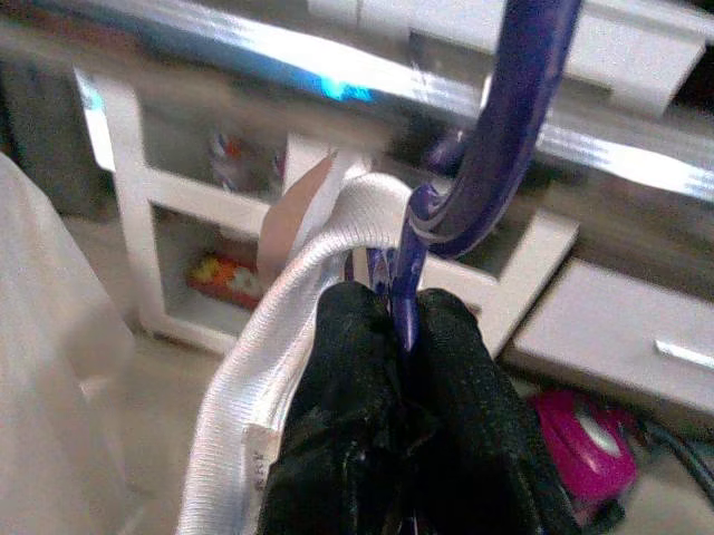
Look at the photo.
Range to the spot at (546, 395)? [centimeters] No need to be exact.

The camera is 90 centimeters from the spot at (546, 395).

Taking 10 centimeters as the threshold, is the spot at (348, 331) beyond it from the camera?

no

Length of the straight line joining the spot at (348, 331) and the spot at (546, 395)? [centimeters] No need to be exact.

Somewhere around 95 centimeters.

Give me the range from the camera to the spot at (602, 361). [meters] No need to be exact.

About 0.71 meters.

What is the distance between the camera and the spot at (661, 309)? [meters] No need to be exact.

I'd estimate 0.62 meters.

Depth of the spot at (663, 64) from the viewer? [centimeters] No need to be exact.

Roughly 43 centimeters from the viewpoint.

